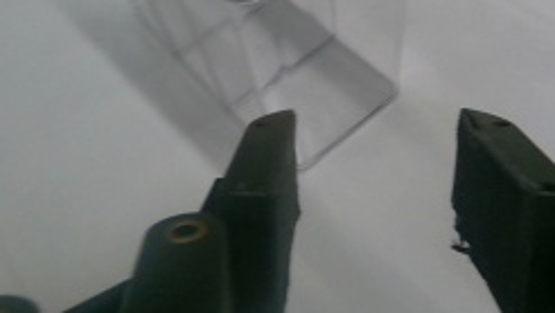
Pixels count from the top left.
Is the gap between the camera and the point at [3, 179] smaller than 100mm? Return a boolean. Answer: false
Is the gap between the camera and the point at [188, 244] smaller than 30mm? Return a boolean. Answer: false
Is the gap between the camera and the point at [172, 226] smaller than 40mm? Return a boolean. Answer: false
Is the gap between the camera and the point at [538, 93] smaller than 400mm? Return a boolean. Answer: true
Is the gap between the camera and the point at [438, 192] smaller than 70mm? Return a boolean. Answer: false
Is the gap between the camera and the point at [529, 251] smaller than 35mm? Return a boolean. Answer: false
